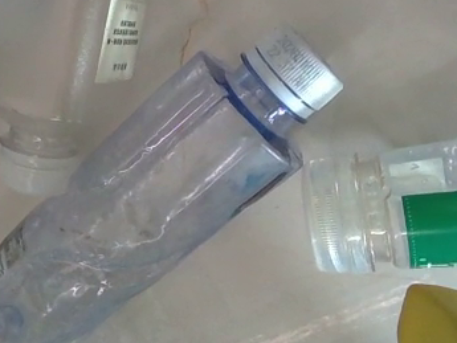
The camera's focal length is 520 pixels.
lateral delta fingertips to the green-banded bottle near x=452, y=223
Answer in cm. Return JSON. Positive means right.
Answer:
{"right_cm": 8.2}
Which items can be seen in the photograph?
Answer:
Three clear plastic bottles and part of a yellow object are visible on a pale surface.
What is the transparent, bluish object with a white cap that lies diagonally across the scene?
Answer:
A plastic bottle
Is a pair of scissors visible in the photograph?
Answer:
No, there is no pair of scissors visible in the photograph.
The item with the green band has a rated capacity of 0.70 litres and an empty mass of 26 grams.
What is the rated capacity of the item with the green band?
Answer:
The rated capacity of that item is 0.70 litres.
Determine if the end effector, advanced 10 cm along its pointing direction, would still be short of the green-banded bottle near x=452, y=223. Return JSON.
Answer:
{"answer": false}
